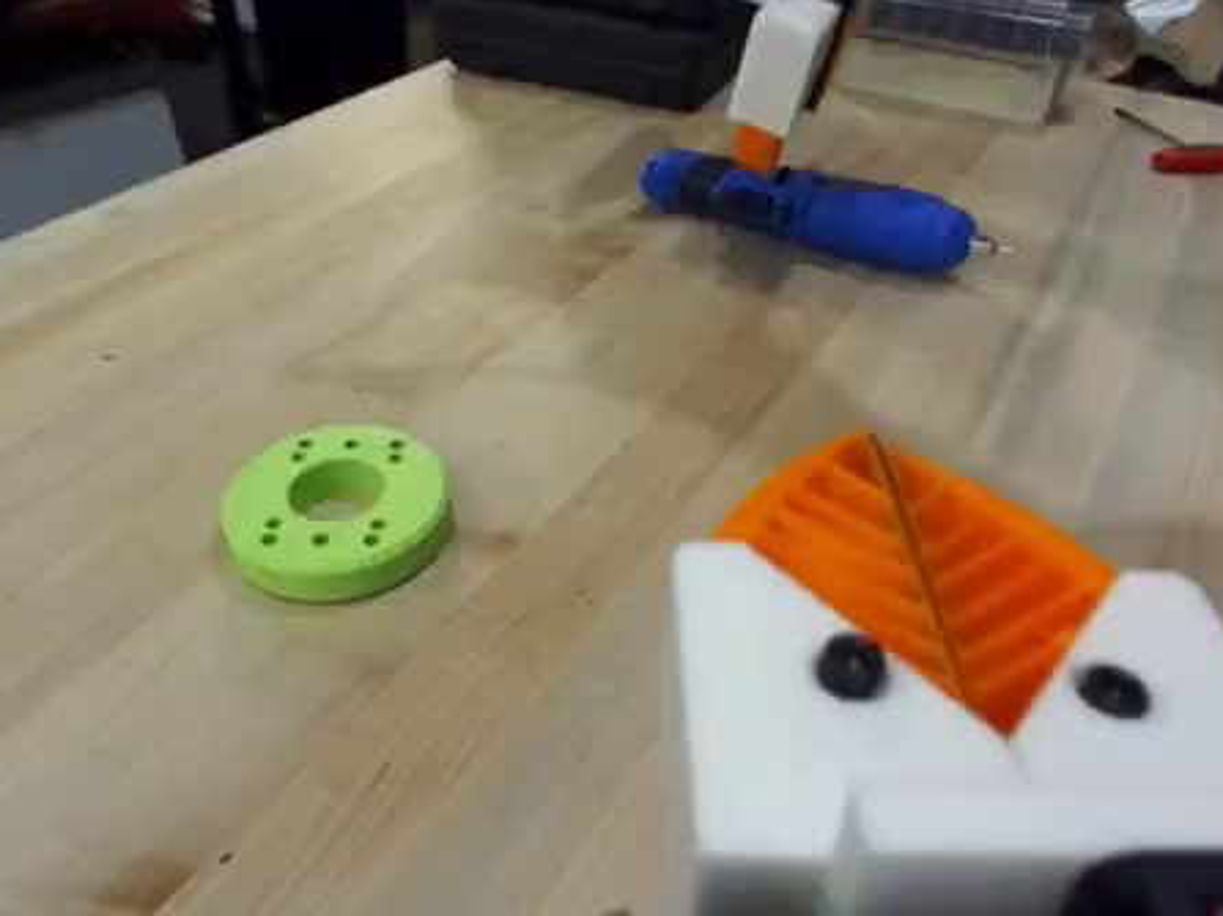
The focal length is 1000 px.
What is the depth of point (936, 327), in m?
0.55
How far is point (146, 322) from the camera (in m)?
0.53
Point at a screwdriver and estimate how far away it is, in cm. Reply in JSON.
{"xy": [895, 229], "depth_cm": 57.3}
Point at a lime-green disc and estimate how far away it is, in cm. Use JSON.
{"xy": [335, 505], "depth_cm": 41.6}
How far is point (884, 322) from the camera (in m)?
0.55
